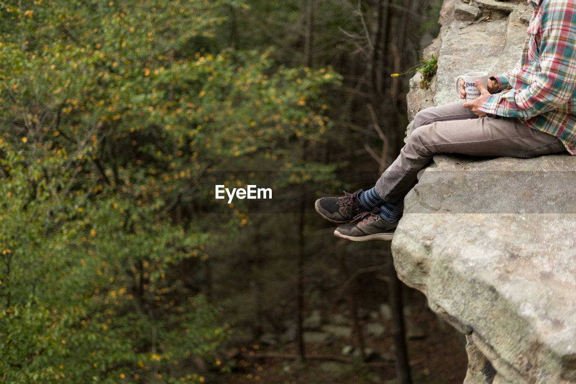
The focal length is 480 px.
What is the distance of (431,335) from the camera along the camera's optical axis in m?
13.6

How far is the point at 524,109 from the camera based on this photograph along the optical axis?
306cm

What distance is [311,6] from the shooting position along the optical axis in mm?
11578

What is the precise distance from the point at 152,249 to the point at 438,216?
6.71m

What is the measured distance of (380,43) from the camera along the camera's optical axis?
960cm

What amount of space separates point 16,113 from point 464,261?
671cm

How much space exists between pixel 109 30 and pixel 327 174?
5606 millimetres

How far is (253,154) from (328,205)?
8.16 meters

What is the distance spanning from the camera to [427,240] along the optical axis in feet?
9.68

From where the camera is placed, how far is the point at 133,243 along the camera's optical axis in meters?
8.45

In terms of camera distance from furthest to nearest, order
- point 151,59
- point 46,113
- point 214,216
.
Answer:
1. point 214,216
2. point 151,59
3. point 46,113

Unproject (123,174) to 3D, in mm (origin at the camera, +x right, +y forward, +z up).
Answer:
(-3324, 9727, 345)

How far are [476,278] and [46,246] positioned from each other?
219 inches

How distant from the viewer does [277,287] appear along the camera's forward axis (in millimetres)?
14727

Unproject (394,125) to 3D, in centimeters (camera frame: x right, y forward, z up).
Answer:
(218, 988, 136)

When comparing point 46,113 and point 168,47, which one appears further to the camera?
point 168,47

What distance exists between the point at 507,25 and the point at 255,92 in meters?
5.24

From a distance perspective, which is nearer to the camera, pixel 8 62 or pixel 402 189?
pixel 402 189

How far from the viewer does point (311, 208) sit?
46.0 ft

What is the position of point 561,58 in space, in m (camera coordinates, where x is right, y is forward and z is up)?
(1.60, 2.82, 0.78)

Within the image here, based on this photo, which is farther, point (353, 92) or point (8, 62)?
point (353, 92)

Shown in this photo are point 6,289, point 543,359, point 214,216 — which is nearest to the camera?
point 543,359

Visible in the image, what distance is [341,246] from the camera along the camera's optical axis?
42.2ft
